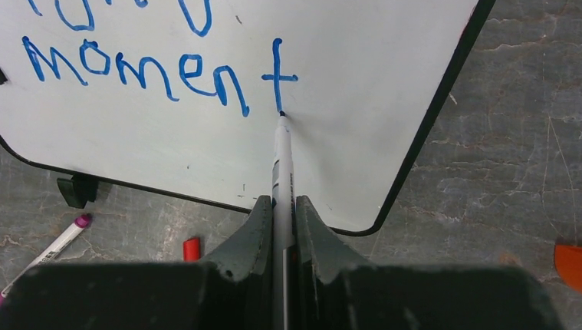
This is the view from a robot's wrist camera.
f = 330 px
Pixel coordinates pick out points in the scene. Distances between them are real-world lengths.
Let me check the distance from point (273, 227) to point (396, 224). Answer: 185 mm
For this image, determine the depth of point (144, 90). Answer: 190 mm
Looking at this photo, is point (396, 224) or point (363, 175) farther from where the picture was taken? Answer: point (396, 224)
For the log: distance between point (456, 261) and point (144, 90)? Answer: 266 mm
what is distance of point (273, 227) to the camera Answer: 118 mm
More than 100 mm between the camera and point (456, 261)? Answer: yes
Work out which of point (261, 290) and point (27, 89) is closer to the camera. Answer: point (261, 290)
